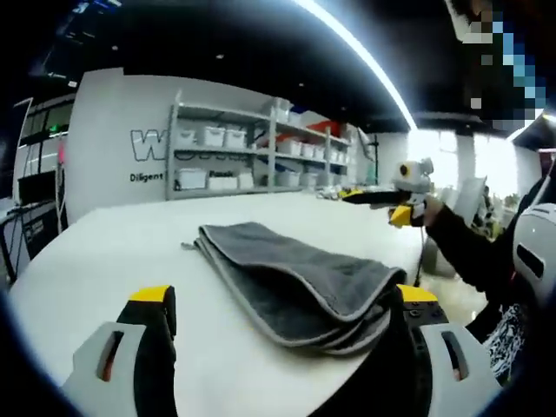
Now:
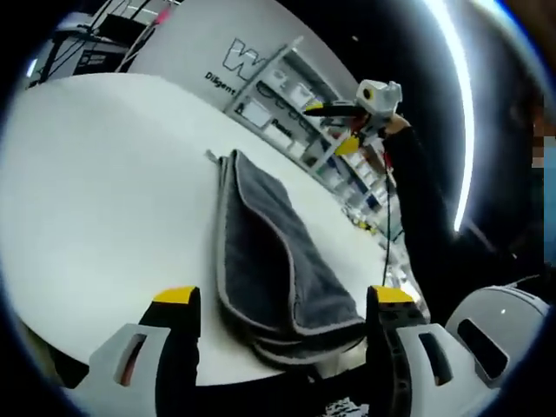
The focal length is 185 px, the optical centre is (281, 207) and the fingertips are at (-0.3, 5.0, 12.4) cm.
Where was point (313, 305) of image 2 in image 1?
[347, 291]
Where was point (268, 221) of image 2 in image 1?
[266, 264]
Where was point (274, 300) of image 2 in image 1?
[314, 312]
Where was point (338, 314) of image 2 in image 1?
[372, 281]
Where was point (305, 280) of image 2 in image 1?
[324, 281]
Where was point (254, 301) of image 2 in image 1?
[302, 324]
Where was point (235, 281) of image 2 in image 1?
[278, 322]
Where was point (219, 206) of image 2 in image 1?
[223, 280]
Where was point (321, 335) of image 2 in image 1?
[371, 306]
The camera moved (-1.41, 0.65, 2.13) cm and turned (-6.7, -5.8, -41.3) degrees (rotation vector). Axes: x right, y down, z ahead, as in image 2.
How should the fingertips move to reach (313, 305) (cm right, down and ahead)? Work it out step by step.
Match in image 1: (347, 291)
Lens distortion: too large to triangulate
Estimated depth ≈ 15.6 cm
Right of the camera ≈ 3.0 cm
Down from the camera ≈ 9.2 cm
From the fingertips = (right, down, depth) − fingertips = (3.0, 9.2, 15.6) − (-0.3, 5.0, 12.4) = (3.3, 4.2, 3.2) cm
Is that point where the fingertips would close? no
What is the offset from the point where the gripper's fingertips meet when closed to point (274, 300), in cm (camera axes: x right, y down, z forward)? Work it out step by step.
Match in image 1: (314, 312)
Lens distortion: too large to triangulate
Estimated depth ≈ 13.9 cm
Right of the camera ≈ -0.6 cm
Down from the camera ≈ 7.6 cm
From the fingertips = (right, down, depth) − fingertips = (-0.6, 7.6, 13.9) − (-0.3, 5.0, 12.4) = (-0.3, 2.6, 1.5) cm
Is that point where the fingertips would close? no
